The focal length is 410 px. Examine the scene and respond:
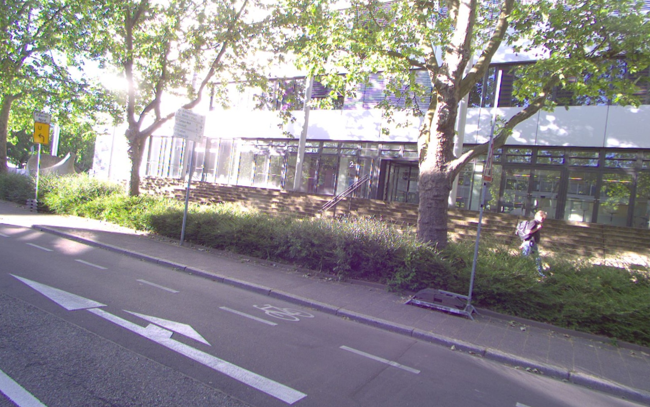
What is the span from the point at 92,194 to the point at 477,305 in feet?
43.5

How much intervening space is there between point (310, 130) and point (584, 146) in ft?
45.1

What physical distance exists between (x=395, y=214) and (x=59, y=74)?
17.9 m

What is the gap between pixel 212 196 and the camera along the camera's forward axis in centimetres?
2108

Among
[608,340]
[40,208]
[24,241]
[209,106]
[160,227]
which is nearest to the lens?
[608,340]

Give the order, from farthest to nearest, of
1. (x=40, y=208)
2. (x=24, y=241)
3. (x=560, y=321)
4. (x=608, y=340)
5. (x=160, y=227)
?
(x=40, y=208), (x=160, y=227), (x=24, y=241), (x=560, y=321), (x=608, y=340)

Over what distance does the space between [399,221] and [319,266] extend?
7.39 metres

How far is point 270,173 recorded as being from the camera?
30.2m

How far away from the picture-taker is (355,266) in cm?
929

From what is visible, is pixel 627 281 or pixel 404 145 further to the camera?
pixel 404 145

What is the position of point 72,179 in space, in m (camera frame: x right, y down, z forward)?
(-9.77, -0.89, 15.52)

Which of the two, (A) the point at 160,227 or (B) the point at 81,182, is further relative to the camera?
(B) the point at 81,182

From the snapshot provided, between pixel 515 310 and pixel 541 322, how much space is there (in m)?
0.42

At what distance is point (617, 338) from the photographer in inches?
265

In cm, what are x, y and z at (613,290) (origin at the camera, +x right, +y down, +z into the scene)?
(512, 149, 758)

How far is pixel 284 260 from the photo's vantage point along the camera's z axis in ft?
32.3

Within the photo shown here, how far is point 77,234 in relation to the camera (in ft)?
35.8

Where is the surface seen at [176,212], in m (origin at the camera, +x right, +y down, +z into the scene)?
(-4.50, 0.27, 12.28)

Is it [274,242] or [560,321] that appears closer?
[560,321]

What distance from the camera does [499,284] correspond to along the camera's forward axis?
7.56 metres

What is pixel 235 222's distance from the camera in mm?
11261

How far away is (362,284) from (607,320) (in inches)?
164

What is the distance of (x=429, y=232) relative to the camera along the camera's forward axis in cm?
875
